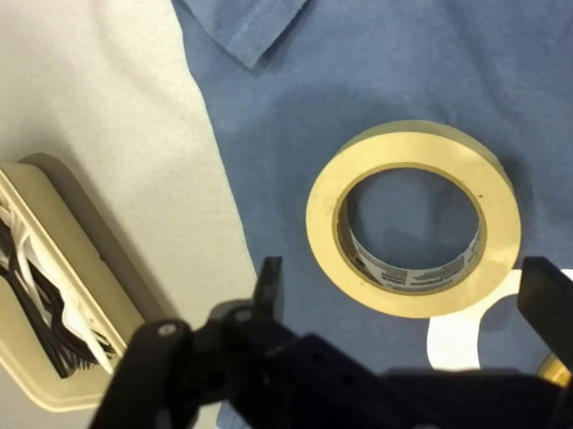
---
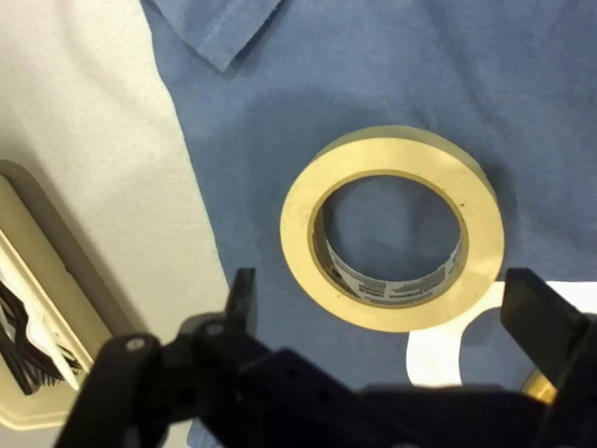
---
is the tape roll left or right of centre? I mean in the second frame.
right
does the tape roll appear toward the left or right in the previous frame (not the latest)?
right
